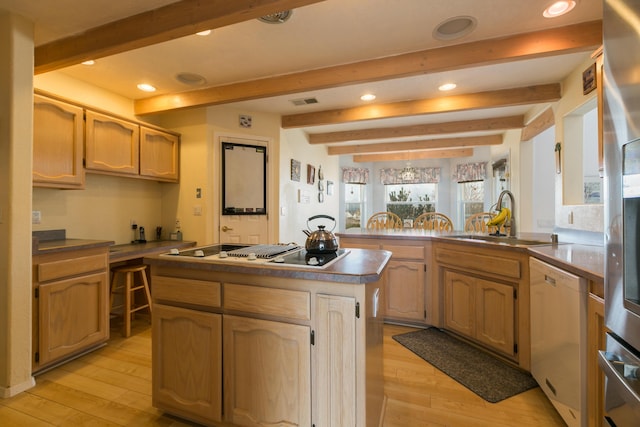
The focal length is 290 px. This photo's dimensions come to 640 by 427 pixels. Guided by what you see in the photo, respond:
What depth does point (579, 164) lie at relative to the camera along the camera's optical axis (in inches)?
109

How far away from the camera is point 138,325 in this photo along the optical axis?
3.03 meters

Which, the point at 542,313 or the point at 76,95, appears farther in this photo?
the point at 76,95

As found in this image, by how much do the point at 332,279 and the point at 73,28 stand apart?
8.30ft

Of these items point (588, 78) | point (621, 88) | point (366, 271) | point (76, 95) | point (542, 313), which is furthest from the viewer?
point (76, 95)

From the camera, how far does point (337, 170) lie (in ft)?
22.8

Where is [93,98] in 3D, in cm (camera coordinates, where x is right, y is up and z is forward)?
(-233, 118, 302)

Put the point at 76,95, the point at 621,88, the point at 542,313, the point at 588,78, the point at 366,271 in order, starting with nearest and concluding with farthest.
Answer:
the point at 621,88, the point at 366,271, the point at 542,313, the point at 588,78, the point at 76,95

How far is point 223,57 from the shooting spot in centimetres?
249

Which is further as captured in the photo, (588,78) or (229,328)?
(588,78)

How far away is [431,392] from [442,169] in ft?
19.9

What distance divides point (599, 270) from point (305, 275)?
50.5 inches

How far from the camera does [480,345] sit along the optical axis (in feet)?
7.88

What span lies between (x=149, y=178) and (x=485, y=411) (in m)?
3.60

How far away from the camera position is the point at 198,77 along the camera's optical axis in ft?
9.39

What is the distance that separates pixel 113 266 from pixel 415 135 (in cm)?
437

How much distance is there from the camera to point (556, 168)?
299cm

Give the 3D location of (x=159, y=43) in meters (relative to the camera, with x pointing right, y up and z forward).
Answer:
(-1.17, 1.24, 2.14)

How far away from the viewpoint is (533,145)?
4320 millimetres

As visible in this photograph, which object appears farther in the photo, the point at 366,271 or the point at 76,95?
the point at 76,95

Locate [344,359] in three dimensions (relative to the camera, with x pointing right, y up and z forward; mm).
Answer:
(102, -607, 1222)

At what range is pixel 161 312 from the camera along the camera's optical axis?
1.56 meters

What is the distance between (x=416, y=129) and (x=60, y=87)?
4.36 meters
